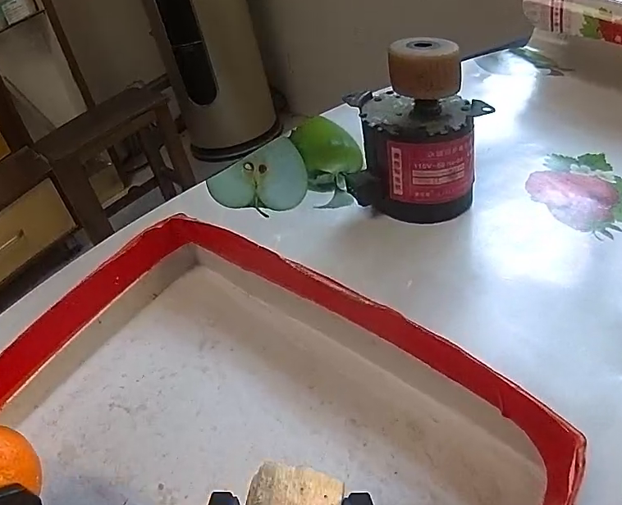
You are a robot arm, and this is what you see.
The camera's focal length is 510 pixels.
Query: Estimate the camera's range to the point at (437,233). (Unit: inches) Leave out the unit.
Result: 10.0
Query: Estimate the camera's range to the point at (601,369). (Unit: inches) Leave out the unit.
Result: 6.9
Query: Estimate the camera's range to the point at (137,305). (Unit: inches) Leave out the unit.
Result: 9.2
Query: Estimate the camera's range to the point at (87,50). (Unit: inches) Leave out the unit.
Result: 67.8
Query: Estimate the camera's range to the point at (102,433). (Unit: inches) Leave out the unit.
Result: 7.2
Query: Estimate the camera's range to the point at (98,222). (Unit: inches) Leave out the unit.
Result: 53.0
